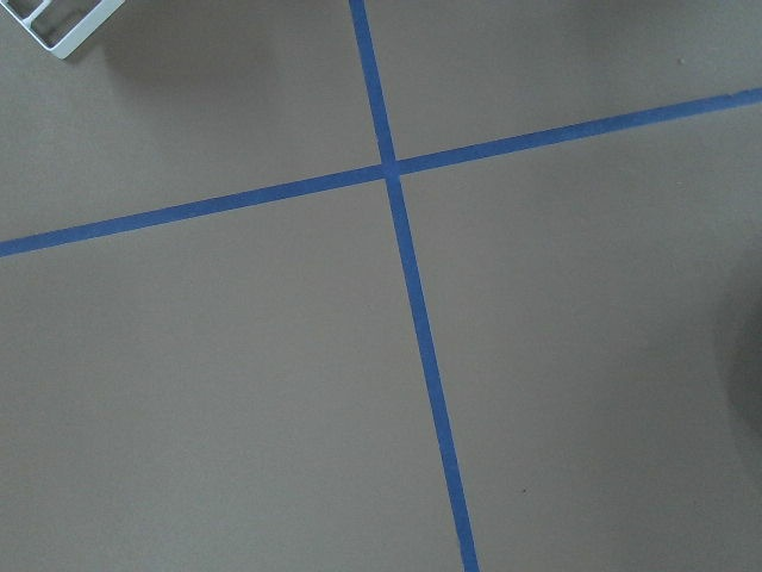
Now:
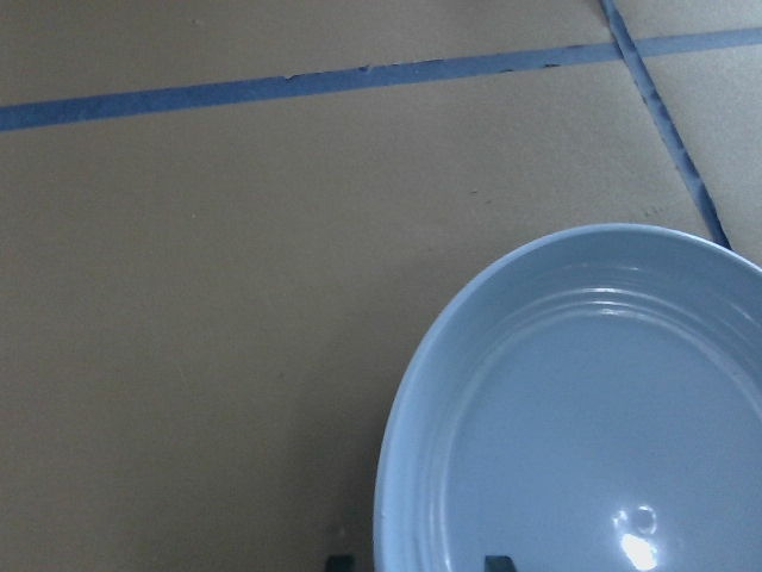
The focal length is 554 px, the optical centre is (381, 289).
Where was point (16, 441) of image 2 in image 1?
[608, 286]
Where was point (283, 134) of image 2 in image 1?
[727, 131]
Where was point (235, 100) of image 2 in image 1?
[701, 111]
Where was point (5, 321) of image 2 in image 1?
[599, 233]
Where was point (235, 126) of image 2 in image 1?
[701, 128]
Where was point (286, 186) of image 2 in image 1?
[727, 163]
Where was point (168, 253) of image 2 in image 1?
[668, 201]
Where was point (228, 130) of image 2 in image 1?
[697, 130]
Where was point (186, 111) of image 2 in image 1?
[676, 119]
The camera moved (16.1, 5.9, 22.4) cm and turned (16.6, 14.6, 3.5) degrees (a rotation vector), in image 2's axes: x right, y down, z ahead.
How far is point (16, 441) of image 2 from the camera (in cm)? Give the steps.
In image 1: (608, 286)
Lens distortion: small
With the camera's turn undone = (608, 286) rotated by (-16.6, -14.6, -3.5) degrees = (464, 437)
Disparity in x = 464 - 16 = 448 px
Pixels from centre = 464 - 381 = 83 px
Depth = (focal length × move right - pixels from centre × move ahead) / disparity = (554 × 16.1 - 83 × 22.4) / 448 = (8919.4 - 1859.2) / 448 = 7060.2 / 448 = 15.8 cm
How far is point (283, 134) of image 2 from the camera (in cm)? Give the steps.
In image 1: (727, 131)
Lens distortion: small
With the camera's turn undone = (727, 131) rotated by (-16.6, -14.6, -3.5) degrees = (541, 290)
Disparity in x = 541 - 283 = 258 px
Pixels from centre = 541 - 381 = 160 px
Depth = (focal length × move right - pixels from centre × move ahead) / disparity = (554 × 16.1 - 160 × 22.4) / 258 = (8919.4 - 3584) / 258 = 5335.4 / 258 = 20.7 cm
